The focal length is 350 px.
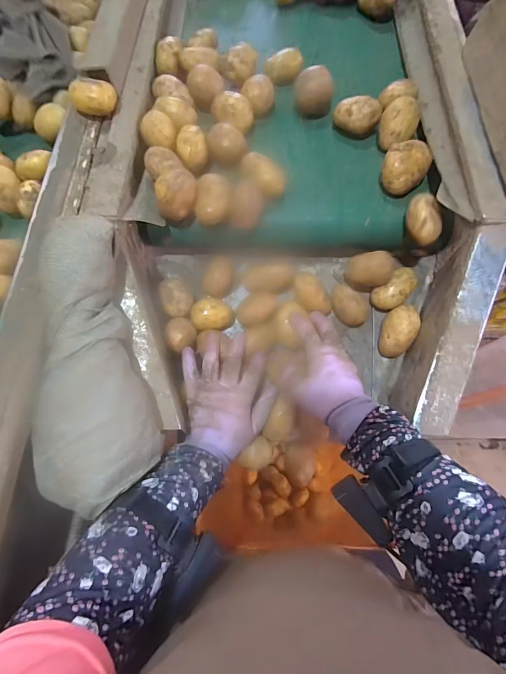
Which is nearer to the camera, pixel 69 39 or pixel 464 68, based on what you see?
pixel 464 68

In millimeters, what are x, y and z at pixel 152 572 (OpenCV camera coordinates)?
(-86, 200, 300)

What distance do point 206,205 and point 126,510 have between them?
1.124 ft

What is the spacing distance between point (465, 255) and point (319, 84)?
30.6 cm

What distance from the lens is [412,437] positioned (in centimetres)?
34.7

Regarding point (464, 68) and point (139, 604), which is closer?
point (139, 604)

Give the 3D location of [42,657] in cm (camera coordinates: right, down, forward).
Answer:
(-12.5, 19.1, 21.1)

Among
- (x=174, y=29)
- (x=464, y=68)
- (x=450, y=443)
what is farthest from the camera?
(x=450, y=443)

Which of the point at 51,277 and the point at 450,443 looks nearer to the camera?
the point at 51,277

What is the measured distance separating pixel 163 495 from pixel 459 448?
123.4 cm

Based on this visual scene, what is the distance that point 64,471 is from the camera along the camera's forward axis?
321 millimetres

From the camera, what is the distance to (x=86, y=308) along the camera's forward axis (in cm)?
34.4

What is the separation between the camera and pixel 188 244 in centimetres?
49.2

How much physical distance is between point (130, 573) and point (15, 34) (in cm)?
71.2

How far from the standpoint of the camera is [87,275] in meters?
0.342

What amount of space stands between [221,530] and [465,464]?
3.035ft

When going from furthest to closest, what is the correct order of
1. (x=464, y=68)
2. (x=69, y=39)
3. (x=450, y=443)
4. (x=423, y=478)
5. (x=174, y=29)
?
(x=450, y=443)
(x=174, y=29)
(x=69, y=39)
(x=464, y=68)
(x=423, y=478)

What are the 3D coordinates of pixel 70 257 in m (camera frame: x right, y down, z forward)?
(-0.175, -0.076, 0.340)

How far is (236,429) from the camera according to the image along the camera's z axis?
429 millimetres

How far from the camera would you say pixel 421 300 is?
0.514m

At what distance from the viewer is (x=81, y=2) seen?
59.4 centimetres

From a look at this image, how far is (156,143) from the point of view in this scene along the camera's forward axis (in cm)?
45.5

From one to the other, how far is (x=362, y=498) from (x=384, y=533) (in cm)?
3.5
